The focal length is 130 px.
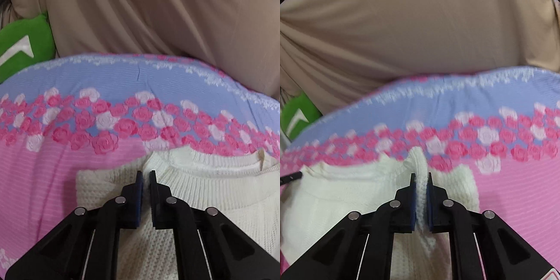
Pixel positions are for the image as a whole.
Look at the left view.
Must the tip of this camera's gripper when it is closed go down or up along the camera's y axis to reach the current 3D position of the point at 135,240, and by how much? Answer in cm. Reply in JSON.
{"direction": "down", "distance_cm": 4.7}

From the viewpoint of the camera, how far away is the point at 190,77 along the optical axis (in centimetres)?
29.0

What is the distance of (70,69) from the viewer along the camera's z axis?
0.248m

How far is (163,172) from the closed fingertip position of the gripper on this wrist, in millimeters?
20

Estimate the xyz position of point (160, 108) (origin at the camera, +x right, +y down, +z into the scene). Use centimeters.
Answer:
(3.6, -5.7, 22.7)

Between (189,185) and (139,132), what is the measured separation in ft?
0.333

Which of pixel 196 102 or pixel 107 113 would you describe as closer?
pixel 107 113

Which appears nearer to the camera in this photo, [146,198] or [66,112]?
[146,198]

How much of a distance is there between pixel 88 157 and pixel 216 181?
165 mm

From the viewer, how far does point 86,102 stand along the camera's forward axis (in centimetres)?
20.4

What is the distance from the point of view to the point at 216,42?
10.87 inches

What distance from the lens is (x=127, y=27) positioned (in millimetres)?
304

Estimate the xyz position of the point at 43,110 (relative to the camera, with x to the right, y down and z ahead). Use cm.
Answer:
(-17.2, -5.1, 18.4)

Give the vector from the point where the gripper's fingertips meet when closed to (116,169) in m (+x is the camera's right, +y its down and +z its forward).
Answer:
(-0.030, -0.004, 0.006)

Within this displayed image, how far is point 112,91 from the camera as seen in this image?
0.232 meters

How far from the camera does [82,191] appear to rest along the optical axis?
112 mm

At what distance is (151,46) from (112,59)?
0.180m

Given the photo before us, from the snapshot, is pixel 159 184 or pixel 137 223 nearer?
pixel 137 223

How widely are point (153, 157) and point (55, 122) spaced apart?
15.3 cm

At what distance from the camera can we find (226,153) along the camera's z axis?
0.622ft

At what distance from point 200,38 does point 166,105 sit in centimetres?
28.9

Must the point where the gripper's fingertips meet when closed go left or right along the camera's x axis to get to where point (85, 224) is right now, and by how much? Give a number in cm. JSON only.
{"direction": "left", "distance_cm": 3.7}

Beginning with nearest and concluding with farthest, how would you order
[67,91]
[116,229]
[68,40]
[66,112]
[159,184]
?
1. [116,229]
2. [159,184]
3. [66,112]
4. [67,91]
5. [68,40]

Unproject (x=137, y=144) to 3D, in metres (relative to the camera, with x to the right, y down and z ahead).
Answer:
(-0.003, 0.006, 0.179)

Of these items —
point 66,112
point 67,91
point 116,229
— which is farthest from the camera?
point 67,91

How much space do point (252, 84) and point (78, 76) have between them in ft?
2.081

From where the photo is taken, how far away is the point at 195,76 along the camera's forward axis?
296mm
